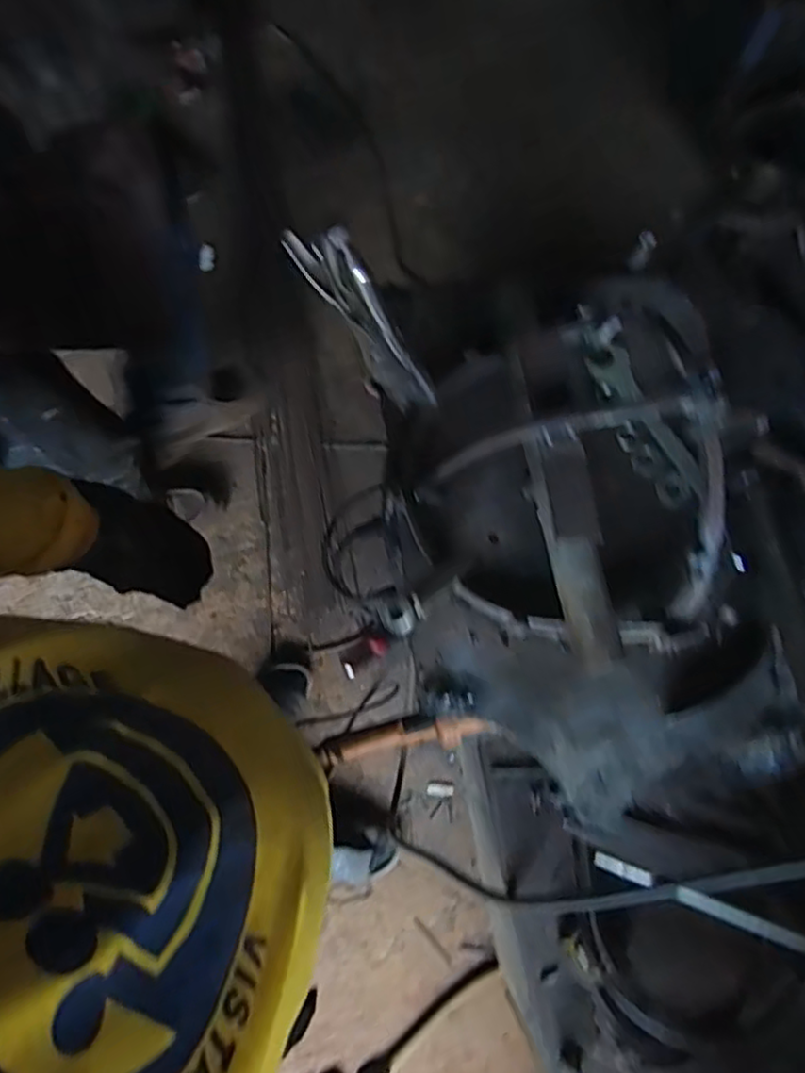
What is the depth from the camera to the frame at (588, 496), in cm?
43.8
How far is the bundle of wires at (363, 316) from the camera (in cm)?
42.6
